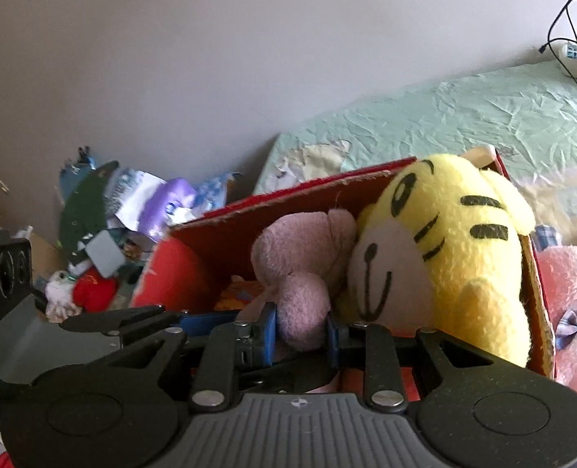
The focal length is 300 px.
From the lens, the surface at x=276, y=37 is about 471 mm away.
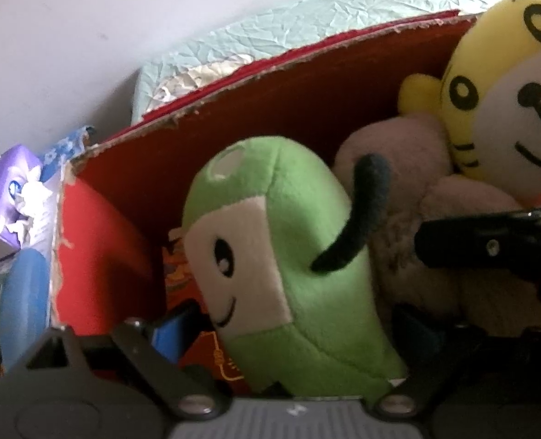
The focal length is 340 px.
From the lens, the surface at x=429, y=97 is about 159 mm away.
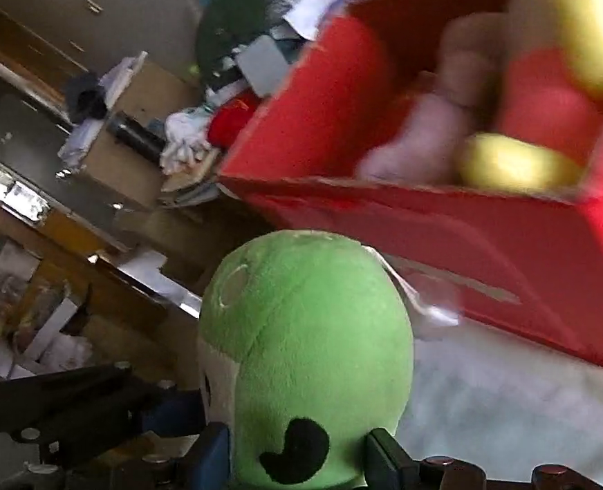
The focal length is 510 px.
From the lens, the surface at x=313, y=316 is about 117 mm away.
